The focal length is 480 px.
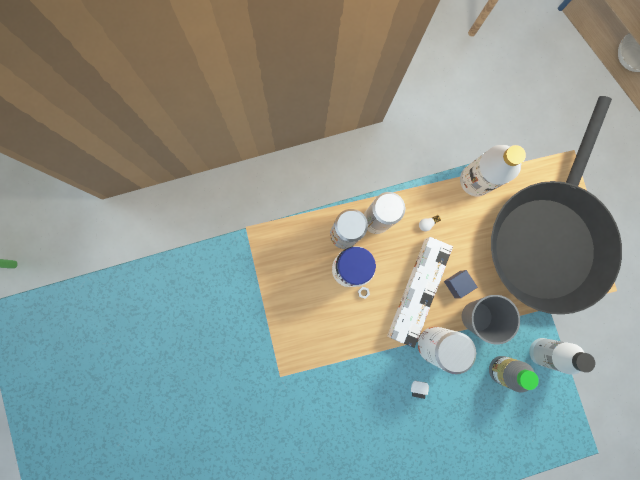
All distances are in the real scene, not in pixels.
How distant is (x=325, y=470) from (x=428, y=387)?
0.23 metres

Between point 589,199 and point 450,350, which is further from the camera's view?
point 589,199

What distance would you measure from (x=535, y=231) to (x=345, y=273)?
0.40 m

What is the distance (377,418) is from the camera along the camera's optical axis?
85.7cm

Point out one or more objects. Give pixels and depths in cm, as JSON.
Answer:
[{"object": "pan", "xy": [559, 238], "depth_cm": 90.0}, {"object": "can", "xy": [447, 349], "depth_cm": 75.3}]

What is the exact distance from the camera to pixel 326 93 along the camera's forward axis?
129.8 cm

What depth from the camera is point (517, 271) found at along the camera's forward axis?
0.89m

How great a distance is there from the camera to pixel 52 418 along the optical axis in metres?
0.84

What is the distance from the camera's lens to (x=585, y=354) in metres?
0.75

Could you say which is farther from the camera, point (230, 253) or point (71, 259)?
point (71, 259)

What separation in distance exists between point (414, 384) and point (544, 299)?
0.945 ft

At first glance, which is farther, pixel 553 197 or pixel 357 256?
pixel 553 197

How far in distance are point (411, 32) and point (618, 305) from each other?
4.016ft

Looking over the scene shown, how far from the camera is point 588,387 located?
5.339 feet

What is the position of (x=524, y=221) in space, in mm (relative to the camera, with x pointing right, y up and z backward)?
(385, 35, -901)

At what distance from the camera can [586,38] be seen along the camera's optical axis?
5.770 ft

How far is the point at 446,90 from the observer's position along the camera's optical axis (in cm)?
172.2

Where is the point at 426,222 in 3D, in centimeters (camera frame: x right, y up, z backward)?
(19.4, 3.2, -87.4)
